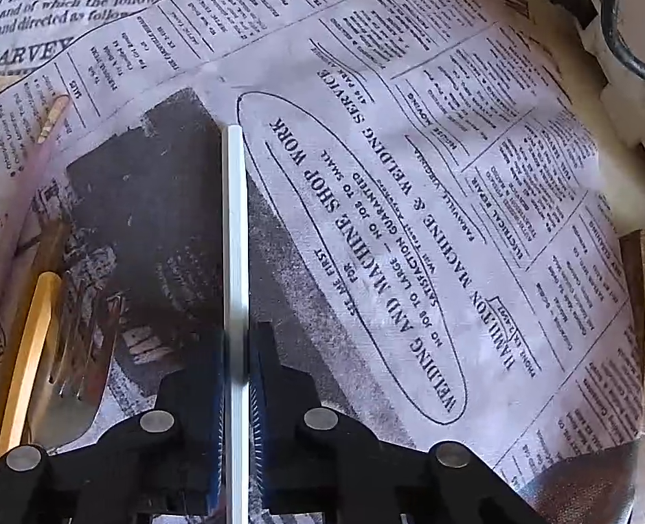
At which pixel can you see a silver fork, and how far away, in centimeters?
(76, 385), 11.1 centimeters

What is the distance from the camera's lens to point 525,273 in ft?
0.50

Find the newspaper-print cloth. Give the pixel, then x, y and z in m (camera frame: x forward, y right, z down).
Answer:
(378, 90), at (0.156, 0.024, -0.066)

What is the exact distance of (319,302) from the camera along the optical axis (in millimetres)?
133

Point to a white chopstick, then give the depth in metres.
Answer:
[235,227], 0.127 metres

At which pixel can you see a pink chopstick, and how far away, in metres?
(7, 262), 0.114 metres

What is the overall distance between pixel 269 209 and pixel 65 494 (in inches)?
4.01

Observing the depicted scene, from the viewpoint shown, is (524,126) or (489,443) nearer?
(489,443)

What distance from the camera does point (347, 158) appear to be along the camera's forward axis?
0.477ft

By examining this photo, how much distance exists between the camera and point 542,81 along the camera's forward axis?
181 mm

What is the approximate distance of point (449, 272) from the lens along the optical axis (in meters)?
0.14

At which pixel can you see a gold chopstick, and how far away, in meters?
(31, 351), 0.102 meters

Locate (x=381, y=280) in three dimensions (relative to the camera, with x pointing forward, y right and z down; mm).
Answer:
(138, 19, 6)

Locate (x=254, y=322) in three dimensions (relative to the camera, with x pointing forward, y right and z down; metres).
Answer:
(0.127, -0.020, 0.018)

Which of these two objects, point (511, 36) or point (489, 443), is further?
point (511, 36)

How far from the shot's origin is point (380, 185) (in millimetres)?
146

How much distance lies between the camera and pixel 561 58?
0.19 m

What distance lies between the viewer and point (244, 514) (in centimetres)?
11.4

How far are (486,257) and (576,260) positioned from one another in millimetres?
48

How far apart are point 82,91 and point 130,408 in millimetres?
118

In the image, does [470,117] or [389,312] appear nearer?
[389,312]

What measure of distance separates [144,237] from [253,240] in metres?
0.04
